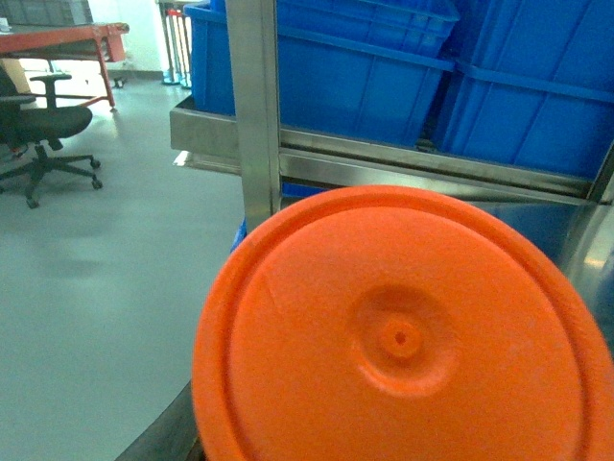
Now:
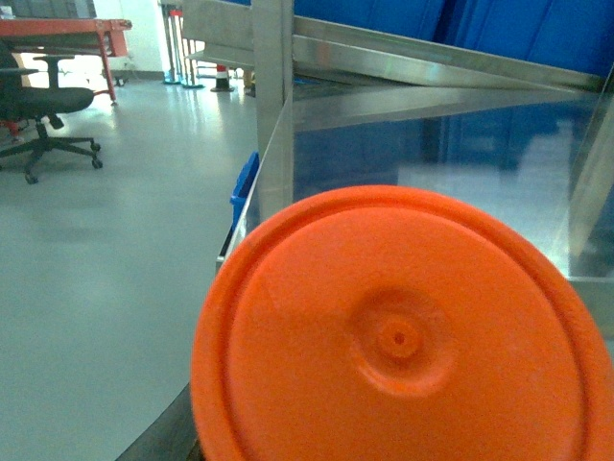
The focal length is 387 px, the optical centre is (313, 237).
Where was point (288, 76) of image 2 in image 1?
[275, 187]
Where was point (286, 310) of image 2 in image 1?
moved
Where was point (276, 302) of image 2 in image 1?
moved
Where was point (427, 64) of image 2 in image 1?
[413, 178]
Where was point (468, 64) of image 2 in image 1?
[455, 171]
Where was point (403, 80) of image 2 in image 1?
hidden
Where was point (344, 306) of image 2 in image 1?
moved
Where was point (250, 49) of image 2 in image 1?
[237, 158]
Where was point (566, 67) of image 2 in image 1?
[553, 169]
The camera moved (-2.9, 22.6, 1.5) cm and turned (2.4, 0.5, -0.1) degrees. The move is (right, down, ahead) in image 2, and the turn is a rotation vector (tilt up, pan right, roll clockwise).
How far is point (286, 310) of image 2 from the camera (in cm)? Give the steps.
Match in image 1: it moved, so can't triangulate
Depth ≈ 7.1 cm
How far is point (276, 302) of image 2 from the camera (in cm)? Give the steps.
Match in image 1: it moved, so can't triangulate
Depth ≈ 7.1 cm
